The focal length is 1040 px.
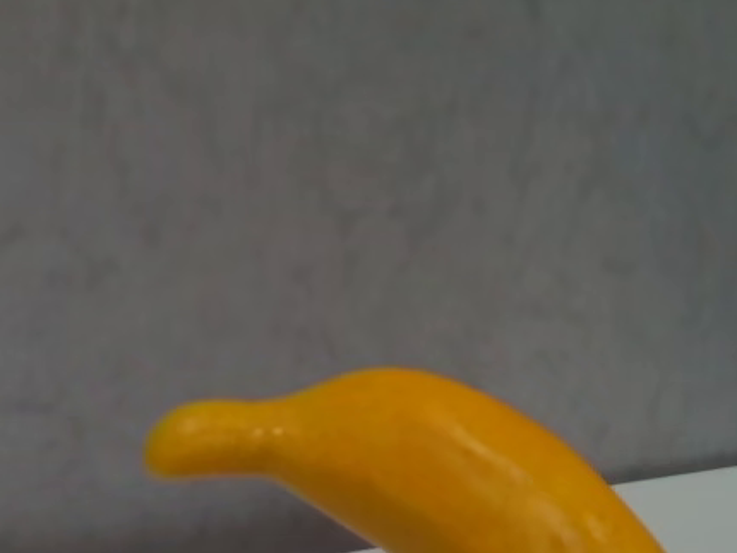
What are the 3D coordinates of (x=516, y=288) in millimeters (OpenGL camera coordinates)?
(90, -7, -632)

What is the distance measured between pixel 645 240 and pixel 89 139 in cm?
34.8

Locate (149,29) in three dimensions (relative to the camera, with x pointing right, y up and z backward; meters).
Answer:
(-0.100, 0.113, -0.490)

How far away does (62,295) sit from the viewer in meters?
0.52

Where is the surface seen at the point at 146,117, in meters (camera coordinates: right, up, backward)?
(-0.105, 0.075, -0.503)

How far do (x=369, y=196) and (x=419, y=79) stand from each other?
6.6 centimetres

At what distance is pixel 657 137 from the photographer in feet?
2.08

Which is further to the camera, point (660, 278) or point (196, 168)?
point (660, 278)

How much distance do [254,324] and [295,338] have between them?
2.7 cm

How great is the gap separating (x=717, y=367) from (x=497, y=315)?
196 mm

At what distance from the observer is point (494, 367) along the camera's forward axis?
64.7cm

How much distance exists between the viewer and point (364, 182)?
0.56 m

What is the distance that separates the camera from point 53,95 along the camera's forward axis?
1.582 ft

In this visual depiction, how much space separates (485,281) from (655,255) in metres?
0.12

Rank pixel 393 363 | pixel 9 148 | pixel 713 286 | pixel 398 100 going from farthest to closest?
pixel 713 286
pixel 393 363
pixel 398 100
pixel 9 148

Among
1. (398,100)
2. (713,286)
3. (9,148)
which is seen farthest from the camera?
(713,286)

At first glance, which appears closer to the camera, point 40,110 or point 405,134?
point 40,110

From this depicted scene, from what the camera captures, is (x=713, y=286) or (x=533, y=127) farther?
(x=713, y=286)

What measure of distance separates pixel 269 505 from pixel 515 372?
174mm

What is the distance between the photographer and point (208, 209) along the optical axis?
1.744 feet

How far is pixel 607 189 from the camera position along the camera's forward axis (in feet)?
2.07

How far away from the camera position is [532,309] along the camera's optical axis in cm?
64.2

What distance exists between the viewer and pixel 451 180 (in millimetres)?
585
